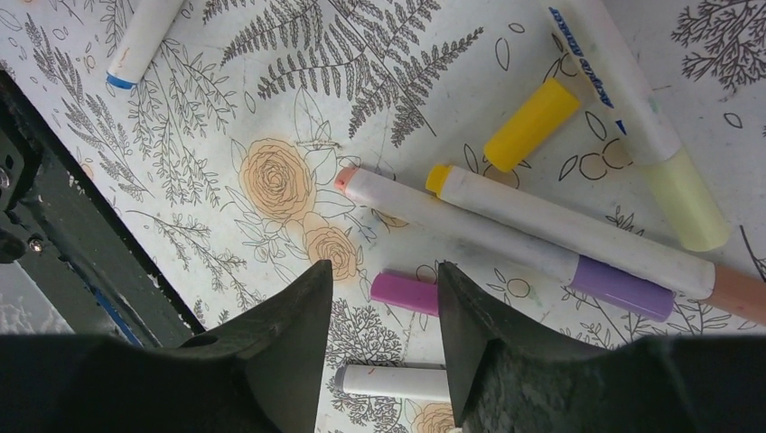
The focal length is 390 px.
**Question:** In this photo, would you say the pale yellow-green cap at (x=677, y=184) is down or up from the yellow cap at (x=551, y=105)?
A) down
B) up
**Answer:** A) down

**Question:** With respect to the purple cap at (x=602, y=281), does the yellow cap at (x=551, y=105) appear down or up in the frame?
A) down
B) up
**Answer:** B) up

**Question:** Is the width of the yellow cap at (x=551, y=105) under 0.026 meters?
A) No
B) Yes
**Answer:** B) Yes

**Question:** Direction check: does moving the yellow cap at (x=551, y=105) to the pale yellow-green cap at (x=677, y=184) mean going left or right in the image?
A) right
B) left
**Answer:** A) right

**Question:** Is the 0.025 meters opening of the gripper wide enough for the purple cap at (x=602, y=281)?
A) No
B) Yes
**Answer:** B) Yes

